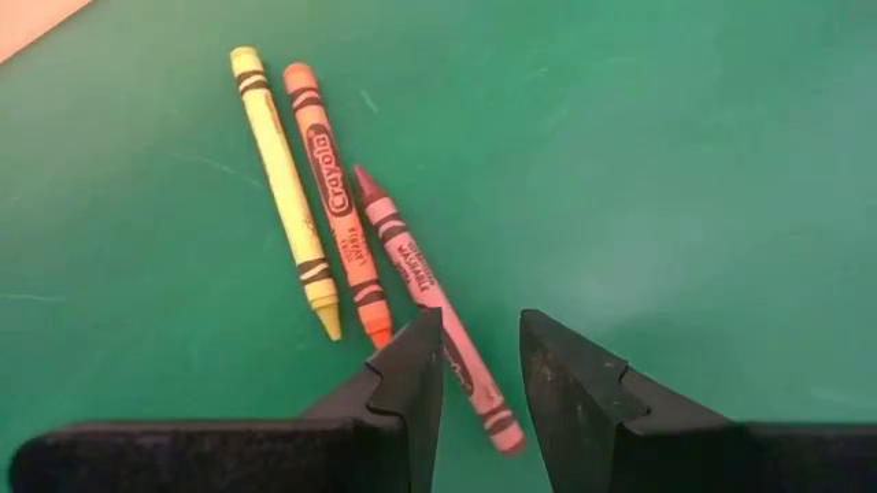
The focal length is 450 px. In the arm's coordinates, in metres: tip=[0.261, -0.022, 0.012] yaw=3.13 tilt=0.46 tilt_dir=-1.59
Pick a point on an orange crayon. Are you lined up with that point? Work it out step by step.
Orange crayon: at (299, 80)
Going straight down, the gripper lands at: (477, 323)
Gap right in the picture ≈ -0.052 m
Gap up in the picture ≈ 0.071 m
Picture right, in the arm's axes = (cos(yaw), sin(yaw)) = (cos(3.13), sin(3.13)) = (-1.000, 0.012)
Picture up, in the arm's axes = (-sin(yaw), cos(yaw)) = (-0.012, -1.000)
Move = gap right × picture right + gap up × picture up = -0.052 × (-1.000, 0.012) + 0.071 × (-0.012, -1.000) = (0.051, -0.072) m
Target = tip + move = (0.261, -0.022) + (0.051, -0.072) = (0.312, -0.094) m
Length of the move = √(0.051² + (-0.072)²) = 0.088 m
Lined up (within 0.02 m)? 0.088 ≥ 0.02, so no
